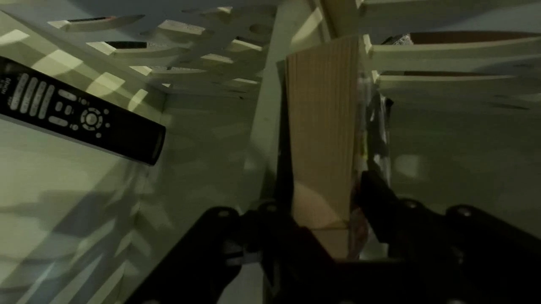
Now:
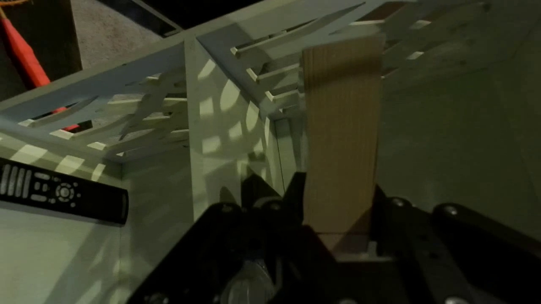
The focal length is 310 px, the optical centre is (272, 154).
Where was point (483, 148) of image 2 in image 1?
out of view
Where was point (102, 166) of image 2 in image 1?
[144, 93]
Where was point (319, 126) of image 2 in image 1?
moved
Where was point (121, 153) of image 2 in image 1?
[167, 84]
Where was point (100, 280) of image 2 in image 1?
[114, 219]
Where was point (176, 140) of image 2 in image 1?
[234, 90]
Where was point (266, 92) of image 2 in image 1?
[373, 71]
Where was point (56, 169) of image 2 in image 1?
[87, 87]
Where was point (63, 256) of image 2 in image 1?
[78, 187]
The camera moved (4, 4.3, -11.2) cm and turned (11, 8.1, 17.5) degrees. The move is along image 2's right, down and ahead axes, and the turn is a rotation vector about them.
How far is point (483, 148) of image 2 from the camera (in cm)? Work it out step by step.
Match in image 1: out of view, so can't triangulate
Depth by eye ≈ 38.2 cm
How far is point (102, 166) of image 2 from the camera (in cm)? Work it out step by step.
Match in image 1: (144, 93)
Lens distortion: small
Corrected for the turn = (144, 93) rotated by (-11, -8.1, -17.5) degrees = (86, 201)
Parallax in y = 201 − 166 = 35 px
Pixels from centre = 201 − 154 = 47 px
Depth = (focal length × move down − pixels from centre × move ahead) / parallax = (310 × 4.3 − 47 × (-11.2)) / 35 = (1333 − (-526.4)) / 35 = 1859.4 / 35 = 53.1 cm
